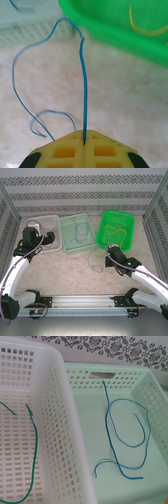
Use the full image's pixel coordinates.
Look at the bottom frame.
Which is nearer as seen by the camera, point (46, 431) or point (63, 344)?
point (46, 431)

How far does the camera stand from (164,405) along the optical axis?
45.7 centimetres

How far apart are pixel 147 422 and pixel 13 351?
13.74 inches

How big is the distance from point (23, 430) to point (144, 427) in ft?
0.972

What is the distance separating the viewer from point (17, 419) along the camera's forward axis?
374 mm

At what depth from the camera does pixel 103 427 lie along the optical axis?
1.471ft

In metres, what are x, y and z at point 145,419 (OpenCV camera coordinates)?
(0.154, 0.000, 0.505)

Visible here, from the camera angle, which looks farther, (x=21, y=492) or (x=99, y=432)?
(x=99, y=432)

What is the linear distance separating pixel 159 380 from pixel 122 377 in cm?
21.7

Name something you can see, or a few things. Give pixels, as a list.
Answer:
- looped blue cable (143, 428)

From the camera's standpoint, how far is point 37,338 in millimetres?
484

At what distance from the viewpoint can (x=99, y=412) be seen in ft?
1.540

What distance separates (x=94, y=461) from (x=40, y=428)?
12.7 centimetres

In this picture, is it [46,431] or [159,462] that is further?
[159,462]

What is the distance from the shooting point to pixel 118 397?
0.522 meters

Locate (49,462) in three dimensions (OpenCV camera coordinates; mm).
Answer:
(-60, 76, 332)

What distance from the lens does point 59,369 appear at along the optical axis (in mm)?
352

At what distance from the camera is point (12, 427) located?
0.360 metres
